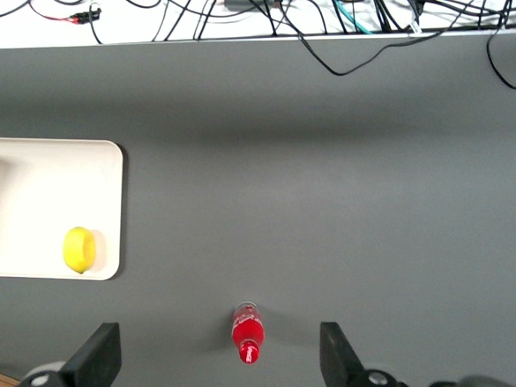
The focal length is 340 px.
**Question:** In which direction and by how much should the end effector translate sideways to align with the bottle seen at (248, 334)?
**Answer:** right 2.3 centimetres

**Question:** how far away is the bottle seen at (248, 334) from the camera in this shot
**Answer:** 50.3 centimetres

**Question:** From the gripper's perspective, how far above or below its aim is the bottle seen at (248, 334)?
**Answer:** down 17.2 centimetres

